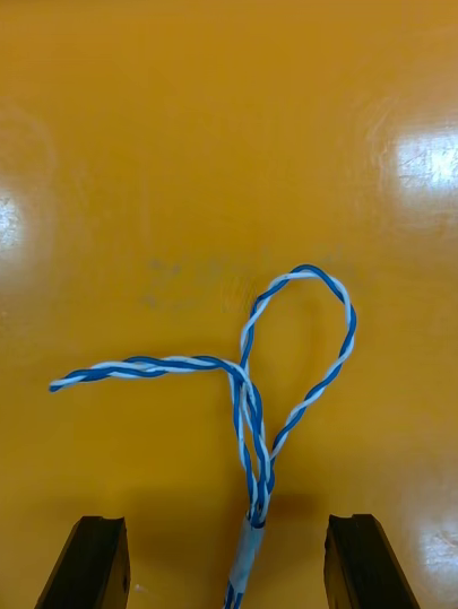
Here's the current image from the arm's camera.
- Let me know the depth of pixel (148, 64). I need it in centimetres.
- Maybe 9.5 cm.
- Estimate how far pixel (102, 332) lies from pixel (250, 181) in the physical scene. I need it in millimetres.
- My estimate is 48 mm.
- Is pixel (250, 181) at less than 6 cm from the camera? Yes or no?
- No
